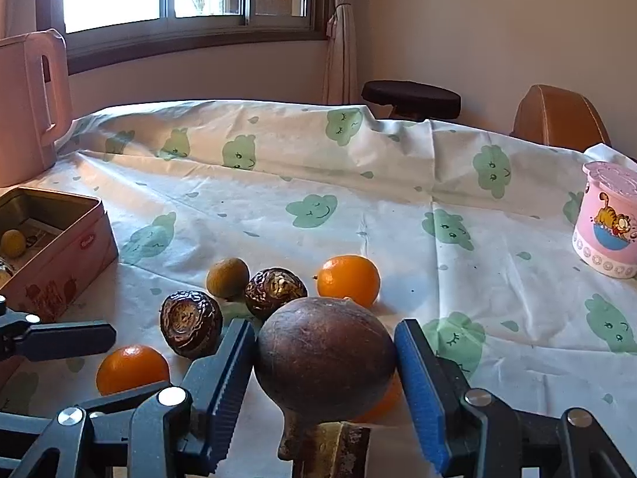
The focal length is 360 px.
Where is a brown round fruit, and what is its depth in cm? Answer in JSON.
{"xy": [228, 275], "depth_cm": 21.9}
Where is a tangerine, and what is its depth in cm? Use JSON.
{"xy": [131, 367], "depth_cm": 14.2}
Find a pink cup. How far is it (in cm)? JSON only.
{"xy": [624, 209], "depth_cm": 22.5}
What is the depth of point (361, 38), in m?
2.296
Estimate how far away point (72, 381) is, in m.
0.154
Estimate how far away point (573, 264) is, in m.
0.270
